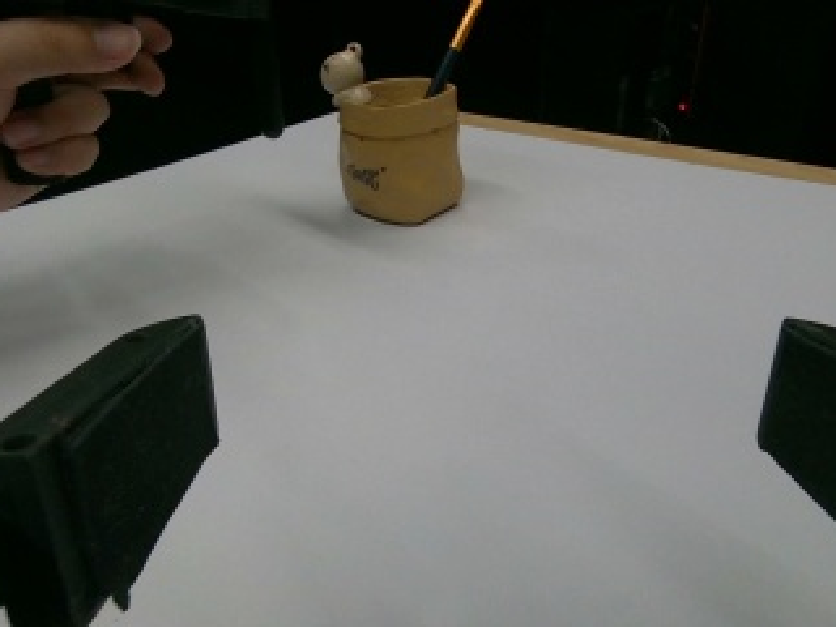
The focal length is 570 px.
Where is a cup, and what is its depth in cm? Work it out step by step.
Pixel: (401, 129)
Endpoints: (340, 151), (458, 151)
Size in pixels = 458 - 340 = 118 px
True size ~ 7.5 cm
Distance from the camera = focal length * true size / size in pixels = 570 * 7.5 / 118 = 36.2 cm
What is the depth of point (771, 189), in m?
0.366
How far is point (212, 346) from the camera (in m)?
0.272
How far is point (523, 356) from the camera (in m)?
0.245
